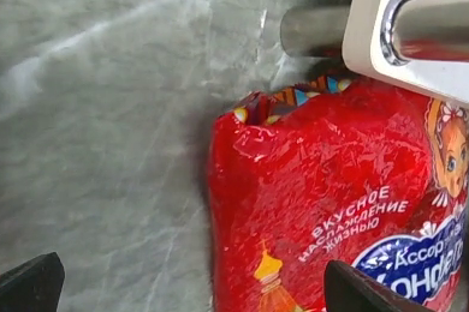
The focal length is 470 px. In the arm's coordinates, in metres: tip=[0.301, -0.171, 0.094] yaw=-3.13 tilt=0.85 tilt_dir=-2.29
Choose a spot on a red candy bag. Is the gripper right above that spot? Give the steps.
Red candy bag: pixel (328, 169)
Spot straight below the gripper: (89, 210)
Gap right in the picture ≈ 0.097 m
Gap up in the picture ≈ 0.017 m
Picture right, in the arm's axes = (cos(yaw), sin(yaw)) = (cos(-3.13), sin(-3.13)) = (-1.000, -0.012)
Picture up, in the arm's axes = (-sin(yaw), cos(yaw)) = (0.012, -1.000)
Move = gap right × picture right + gap up × picture up = 0.097 × (-1.000, -0.012) + 0.017 × (0.012, -1.000) = (-0.097, -0.018) m
Target = tip + move = (0.301, -0.171) + (-0.097, -0.018) = (0.204, -0.189) m
Distance to move = √((-0.097)² + (-0.018)²) = 0.099 m
Lined up (within 0.02 m)? 0.099 ≥ 0.02, so no
